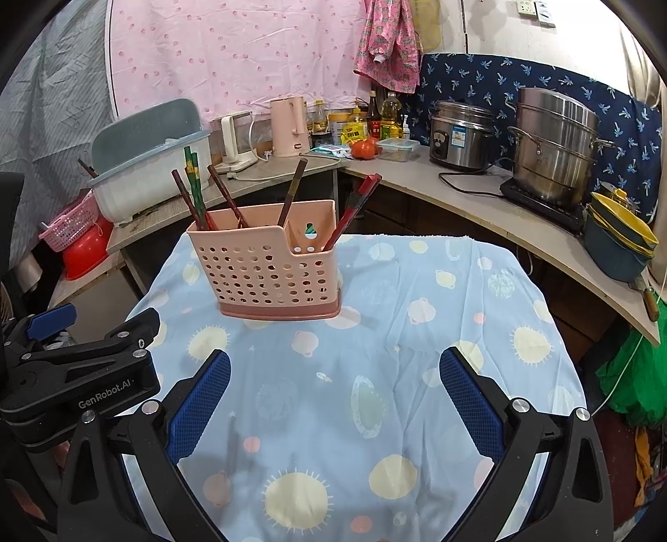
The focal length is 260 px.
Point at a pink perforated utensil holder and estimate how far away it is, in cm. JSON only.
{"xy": [265, 272], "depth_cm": 30.8}
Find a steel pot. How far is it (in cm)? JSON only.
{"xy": [462, 129], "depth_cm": 70.4}
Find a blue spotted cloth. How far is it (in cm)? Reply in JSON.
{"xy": [334, 435], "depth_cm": 22.9}
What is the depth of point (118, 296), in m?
0.578
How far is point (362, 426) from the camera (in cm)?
23.5
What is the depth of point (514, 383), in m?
0.238
